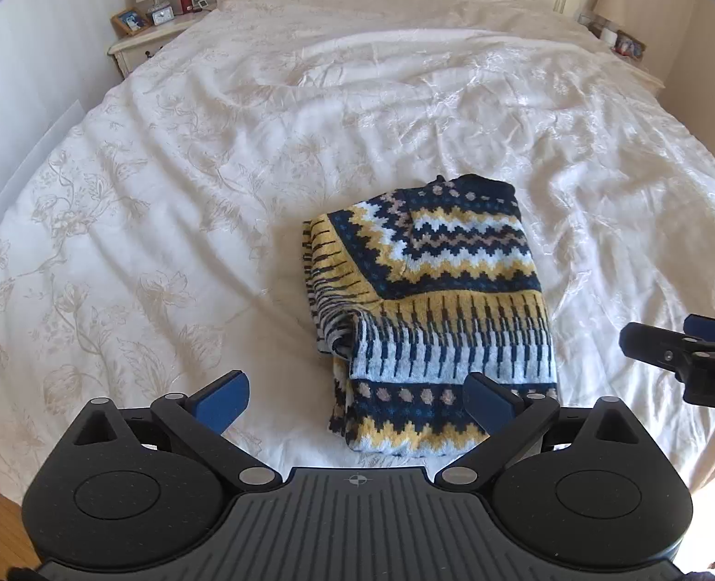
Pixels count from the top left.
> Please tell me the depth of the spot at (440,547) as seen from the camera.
About 4.2cm.
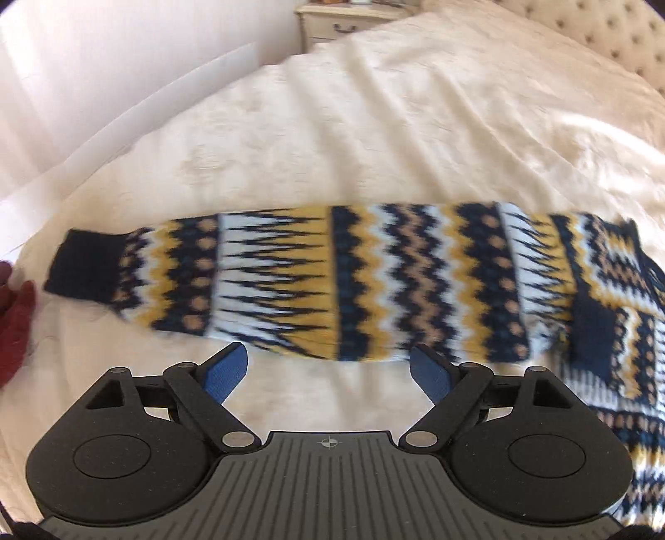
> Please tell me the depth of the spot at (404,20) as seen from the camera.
About 62.1cm.
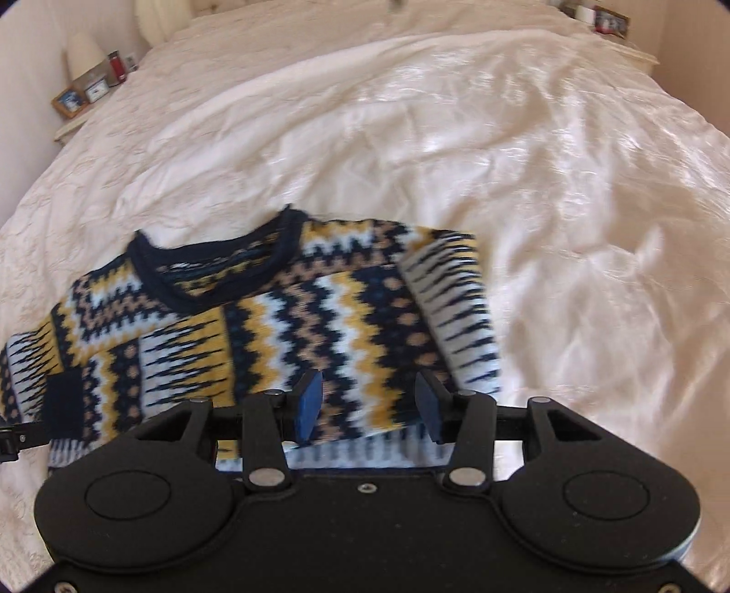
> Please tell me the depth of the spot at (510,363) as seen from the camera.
About 22.3cm.
